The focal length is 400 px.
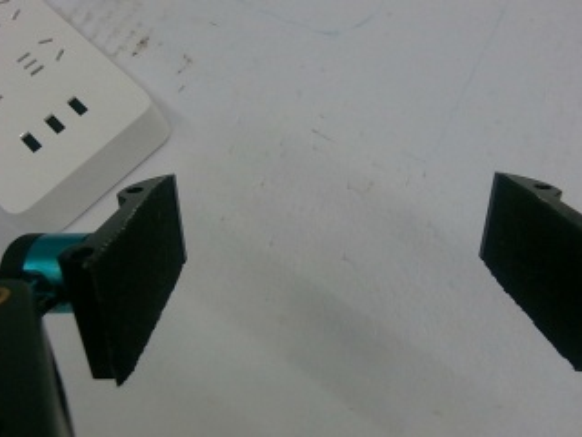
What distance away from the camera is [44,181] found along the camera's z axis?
183 mm

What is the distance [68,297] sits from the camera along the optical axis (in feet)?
0.256

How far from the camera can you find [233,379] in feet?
0.586

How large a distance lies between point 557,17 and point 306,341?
0.232m

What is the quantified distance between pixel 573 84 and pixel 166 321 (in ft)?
0.808

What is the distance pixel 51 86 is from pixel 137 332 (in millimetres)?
173

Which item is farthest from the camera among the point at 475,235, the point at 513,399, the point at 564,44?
the point at 564,44

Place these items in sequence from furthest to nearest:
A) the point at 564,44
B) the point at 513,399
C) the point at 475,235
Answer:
the point at 564,44 > the point at 475,235 > the point at 513,399

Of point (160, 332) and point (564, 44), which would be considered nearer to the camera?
point (160, 332)

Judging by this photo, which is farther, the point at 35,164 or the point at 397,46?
the point at 397,46

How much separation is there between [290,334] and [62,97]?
0.162 metres

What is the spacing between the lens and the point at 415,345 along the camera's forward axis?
17.8 cm

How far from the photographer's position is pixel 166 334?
0.615ft

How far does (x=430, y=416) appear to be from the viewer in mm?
167

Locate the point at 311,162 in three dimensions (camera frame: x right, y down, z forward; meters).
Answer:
(0.011, -0.030, 0.212)

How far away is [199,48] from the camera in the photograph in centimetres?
24.3

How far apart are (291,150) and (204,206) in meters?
0.056

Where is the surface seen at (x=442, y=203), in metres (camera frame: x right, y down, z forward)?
(0.077, -0.008, 0.198)

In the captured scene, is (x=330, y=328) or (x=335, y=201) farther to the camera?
(x=335, y=201)

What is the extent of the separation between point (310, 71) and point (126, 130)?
0.352 feet

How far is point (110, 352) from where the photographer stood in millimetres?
75

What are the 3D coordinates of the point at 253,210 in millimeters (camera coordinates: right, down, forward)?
(-19, -4, 205)

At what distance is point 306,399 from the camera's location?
0.174m
